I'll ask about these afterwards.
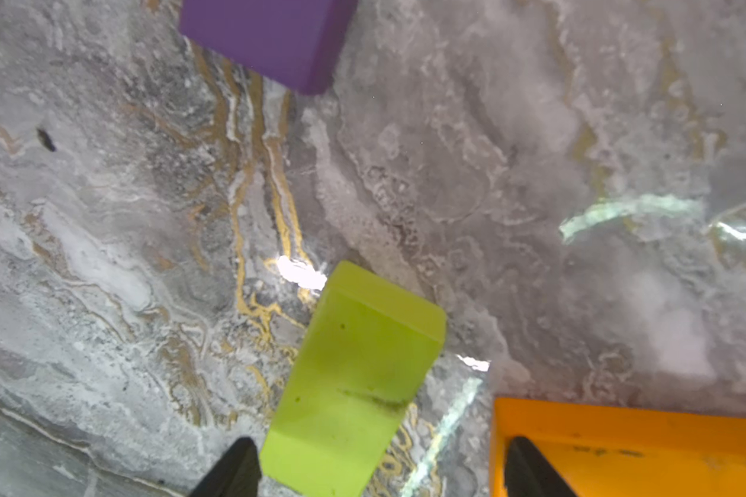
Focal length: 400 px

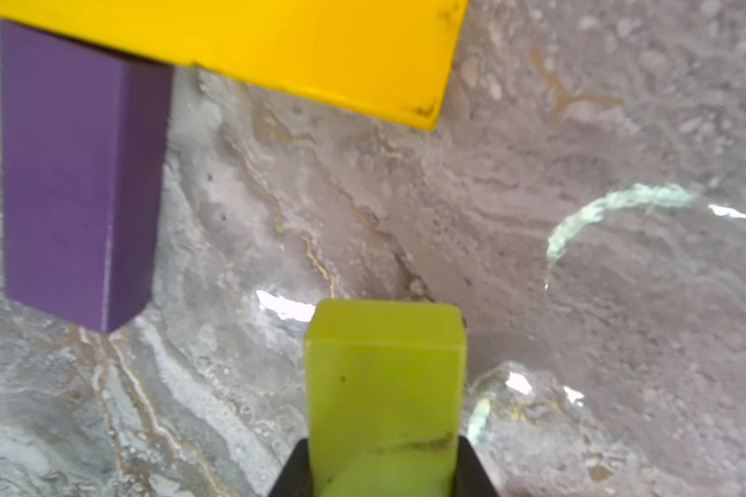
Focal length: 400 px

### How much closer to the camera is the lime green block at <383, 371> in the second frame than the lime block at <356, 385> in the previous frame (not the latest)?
2.4 centimetres

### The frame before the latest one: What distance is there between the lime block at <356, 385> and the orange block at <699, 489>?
8.2 centimetres

